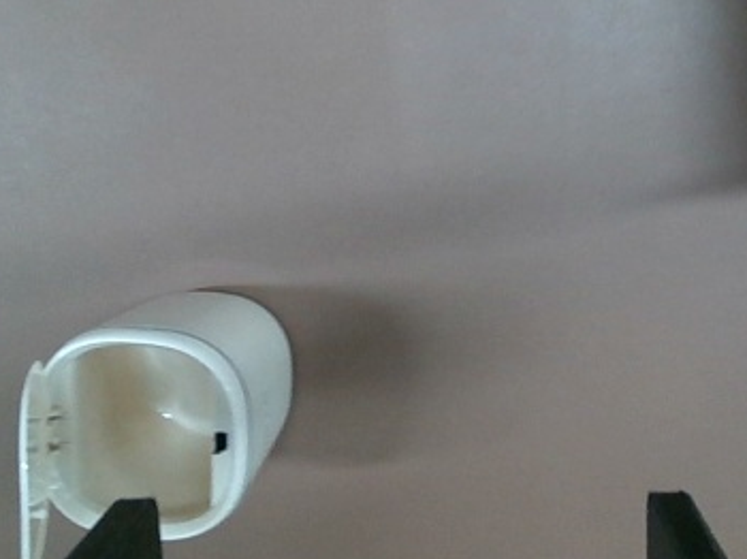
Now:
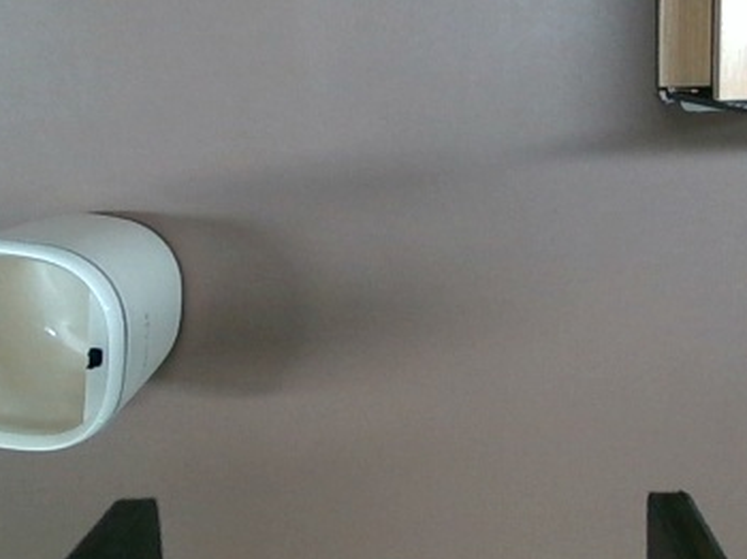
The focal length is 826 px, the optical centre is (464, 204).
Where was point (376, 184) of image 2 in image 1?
[482, 242]
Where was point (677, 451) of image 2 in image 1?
out of view
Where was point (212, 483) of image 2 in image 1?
[331, 557]
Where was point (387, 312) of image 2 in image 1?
[500, 371]
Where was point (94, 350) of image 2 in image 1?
[220, 435]
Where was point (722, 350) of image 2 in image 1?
out of view
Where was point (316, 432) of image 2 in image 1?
[435, 498]
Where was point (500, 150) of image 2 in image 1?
[607, 198]
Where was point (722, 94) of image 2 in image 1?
out of view
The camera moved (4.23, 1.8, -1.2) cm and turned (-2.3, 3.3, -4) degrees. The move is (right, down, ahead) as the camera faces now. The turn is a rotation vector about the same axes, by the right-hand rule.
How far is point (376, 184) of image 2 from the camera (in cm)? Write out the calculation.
Same point in image 1: (482, 242)
Lens distortion: small
Corrected for the turn = (482, 242) rotated by (2.3, -3.3, 4) degrees = (433, 208)
Disparity in x = 433 − 376 = 57 px
Pixels from centre = 433 − 464 = -31 px
Depth = (focal length × move right − pixels from centre × move ahead) ÷ disparity = (826 × 4.23 − (-31) × (-1.2)) ÷ 57 = (3493.98 − 37.2) ÷ 57 = 3456.78 ÷ 57 = 60.6 cm
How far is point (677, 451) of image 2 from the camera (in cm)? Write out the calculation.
Same point in image 1: out of view, so can't triangulate
Depth ≈ 63.7 cm
